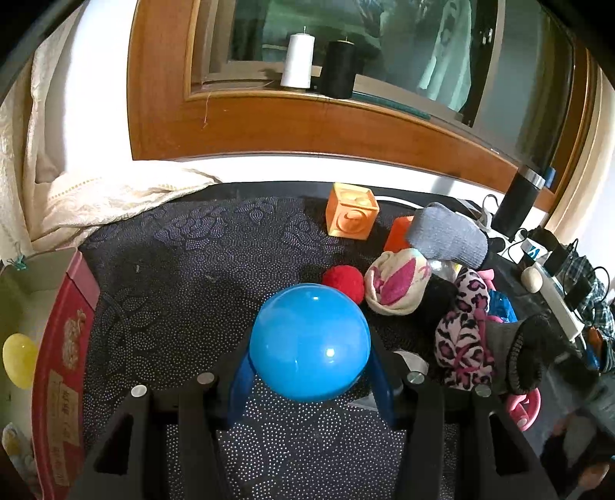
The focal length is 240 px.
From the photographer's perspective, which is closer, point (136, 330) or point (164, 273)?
point (136, 330)

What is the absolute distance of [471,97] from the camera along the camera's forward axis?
426 millimetres

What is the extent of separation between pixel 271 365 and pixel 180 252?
0.216 m

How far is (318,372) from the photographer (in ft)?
0.243

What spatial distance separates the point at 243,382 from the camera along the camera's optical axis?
7.9cm

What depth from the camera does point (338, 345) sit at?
76 mm

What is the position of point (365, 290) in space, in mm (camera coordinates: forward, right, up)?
(205, 48, -18)

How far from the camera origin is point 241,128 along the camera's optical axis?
314 mm

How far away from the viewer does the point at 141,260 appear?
220 millimetres

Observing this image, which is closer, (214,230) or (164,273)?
(164,273)

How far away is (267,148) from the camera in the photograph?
0.353 meters

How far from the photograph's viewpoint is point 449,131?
0.390 meters

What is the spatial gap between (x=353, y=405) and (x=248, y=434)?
0.077 m

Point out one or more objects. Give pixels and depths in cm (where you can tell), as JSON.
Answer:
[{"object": "red box", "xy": [65, 346]}, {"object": "grey sock", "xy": [446, 234], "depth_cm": 19.9}, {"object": "dark dotted cloth", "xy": [200, 269], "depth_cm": 22.7}, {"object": "pink leopard sock", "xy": [461, 339], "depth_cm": 16.0}, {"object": "red pompom", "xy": [344, 282], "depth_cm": 19.8}, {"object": "glossy blue ball", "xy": [307, 327], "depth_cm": 7.6}]

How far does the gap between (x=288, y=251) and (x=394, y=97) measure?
1.468 ft

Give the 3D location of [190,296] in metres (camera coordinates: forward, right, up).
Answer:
(0.202, -0.114, -0.025)

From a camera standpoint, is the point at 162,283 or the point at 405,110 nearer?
the point at 162,283

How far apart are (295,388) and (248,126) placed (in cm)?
37.1
